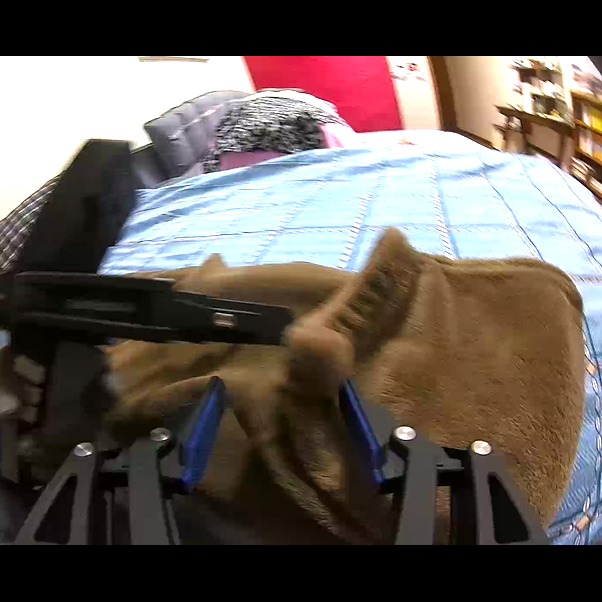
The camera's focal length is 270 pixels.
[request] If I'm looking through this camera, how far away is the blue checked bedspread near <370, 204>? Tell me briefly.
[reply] Around 0.418 meters.
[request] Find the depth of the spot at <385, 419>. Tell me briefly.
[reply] 0.084 meters from the camera.
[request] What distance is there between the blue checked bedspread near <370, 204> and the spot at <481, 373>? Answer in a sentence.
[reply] I get 0.351 meters.
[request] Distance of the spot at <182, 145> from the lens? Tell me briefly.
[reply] 1.317 meters.
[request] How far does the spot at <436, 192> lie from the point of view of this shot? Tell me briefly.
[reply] Roughly 0.411 meters from the viewpoint.
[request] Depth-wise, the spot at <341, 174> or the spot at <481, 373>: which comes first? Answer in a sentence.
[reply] The spot at <481, 373> is closer.
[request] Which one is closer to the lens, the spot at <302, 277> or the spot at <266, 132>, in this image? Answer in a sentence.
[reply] That would be the spot at <302, 277>.
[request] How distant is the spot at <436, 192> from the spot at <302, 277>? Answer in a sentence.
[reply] My estimate is 0.358 meters.
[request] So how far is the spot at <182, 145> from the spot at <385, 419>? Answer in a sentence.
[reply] My estimate is 1.733 meters.
